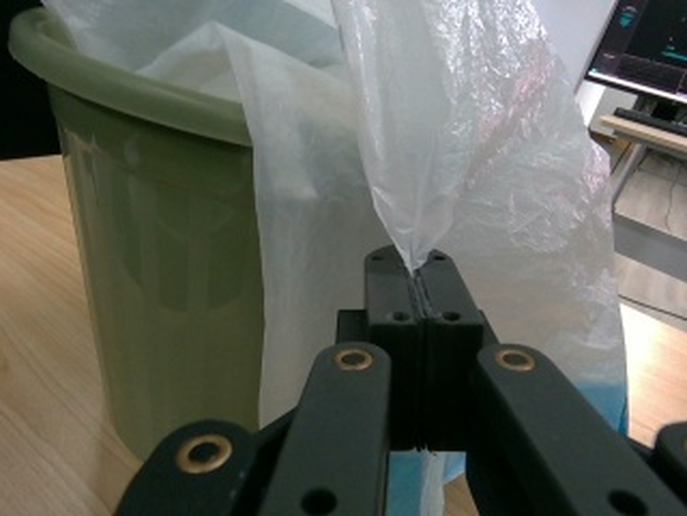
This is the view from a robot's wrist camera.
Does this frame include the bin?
yep
